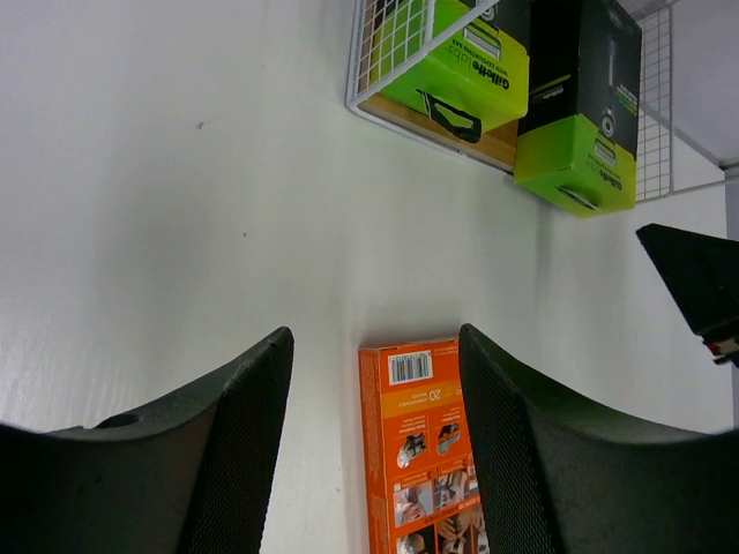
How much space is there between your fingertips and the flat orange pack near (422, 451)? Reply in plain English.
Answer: The gap between the jaw tips and the flat orange pack near (422, 451) is about 17.3 centimeters.
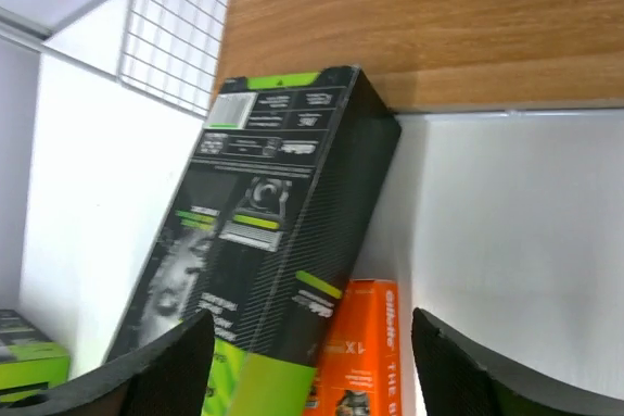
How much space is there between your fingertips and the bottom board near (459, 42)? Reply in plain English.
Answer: The gap between the jaw tips and the bottom board near (459, 42) is about 15.6 centimeters.
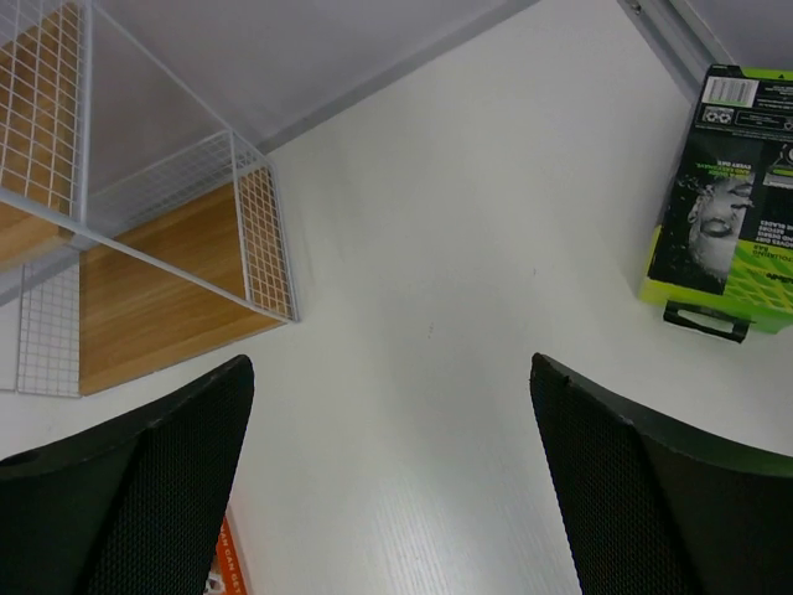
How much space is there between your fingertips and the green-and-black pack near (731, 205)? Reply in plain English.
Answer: The gap between the jaw tips and the green-and-black pack near (731, 205) is about 31.9 centimeters.
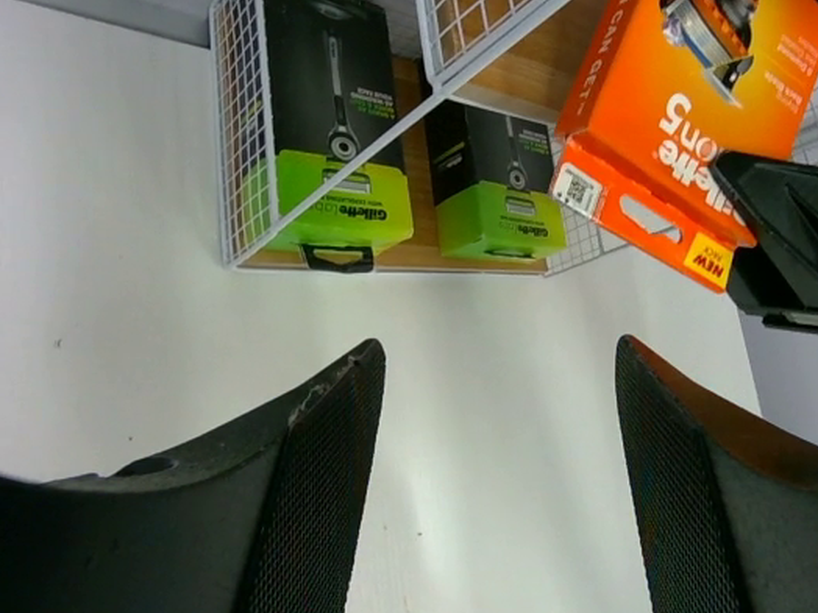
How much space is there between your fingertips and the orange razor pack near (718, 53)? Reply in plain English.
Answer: The gap between the jaw tips and the orange razor pack near (718, 53) is about 16.8 centimeters.
